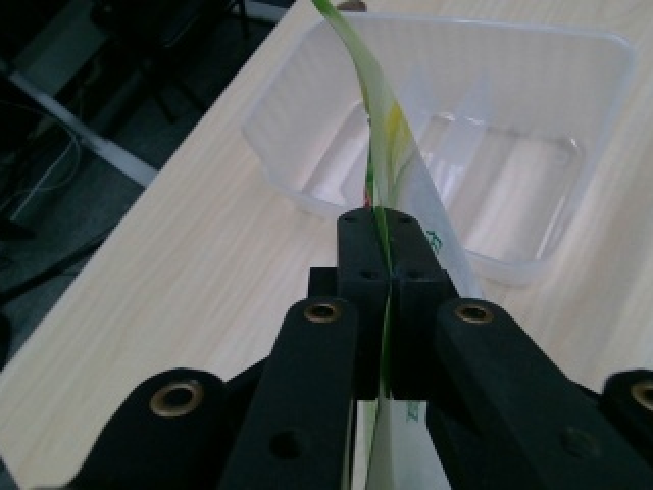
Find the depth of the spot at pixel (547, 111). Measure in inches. 12.6
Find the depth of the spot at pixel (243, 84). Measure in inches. 20.0
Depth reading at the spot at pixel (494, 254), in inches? 12.3
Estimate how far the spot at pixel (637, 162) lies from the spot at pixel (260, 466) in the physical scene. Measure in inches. 13.8
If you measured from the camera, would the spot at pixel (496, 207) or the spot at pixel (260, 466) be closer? spot at pixel (260, 466)
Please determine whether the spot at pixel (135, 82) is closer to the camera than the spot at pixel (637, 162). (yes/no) No
